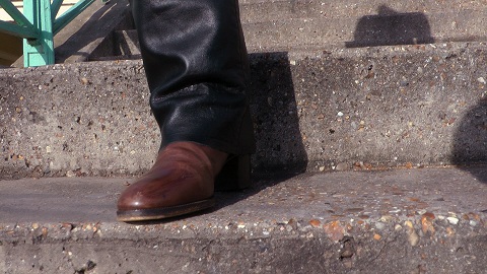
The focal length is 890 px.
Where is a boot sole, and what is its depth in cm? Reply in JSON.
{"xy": [163, 211], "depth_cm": 128.2}
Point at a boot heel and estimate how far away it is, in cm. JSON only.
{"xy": [234, 174], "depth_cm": 147.7}
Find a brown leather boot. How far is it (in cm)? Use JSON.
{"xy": [174, 184], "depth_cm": 131.4}
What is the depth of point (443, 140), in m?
1.58
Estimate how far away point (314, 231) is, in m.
1.25
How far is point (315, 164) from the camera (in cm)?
162.3
